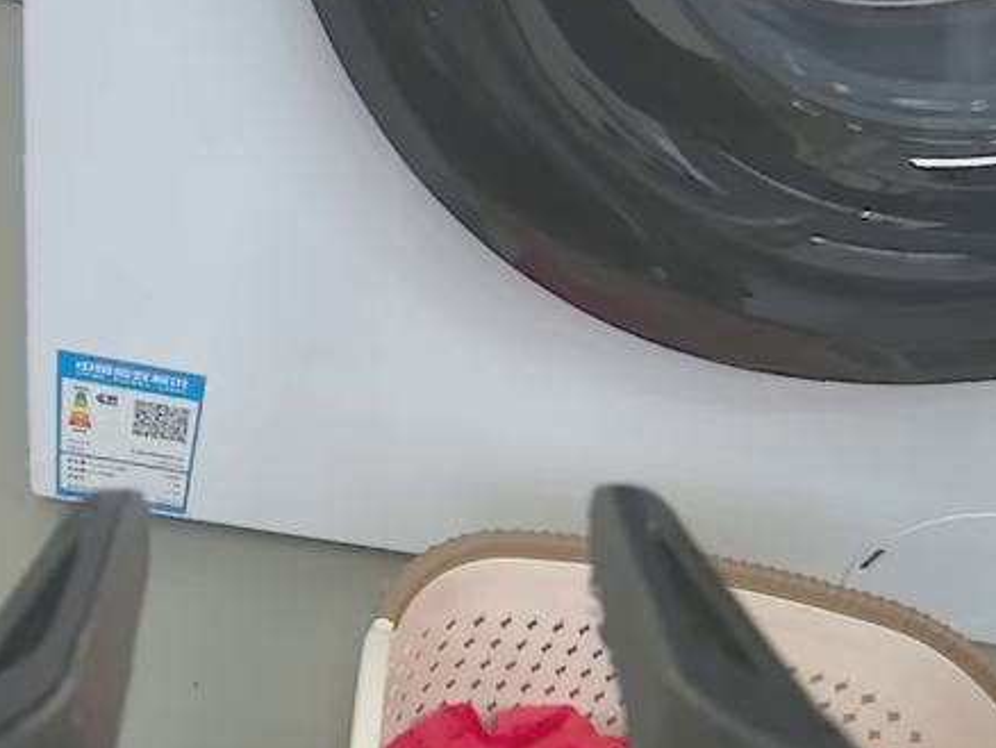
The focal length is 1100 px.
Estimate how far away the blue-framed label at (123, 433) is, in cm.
51.1
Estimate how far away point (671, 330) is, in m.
0.428
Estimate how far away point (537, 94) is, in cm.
36.7
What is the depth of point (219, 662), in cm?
53.1
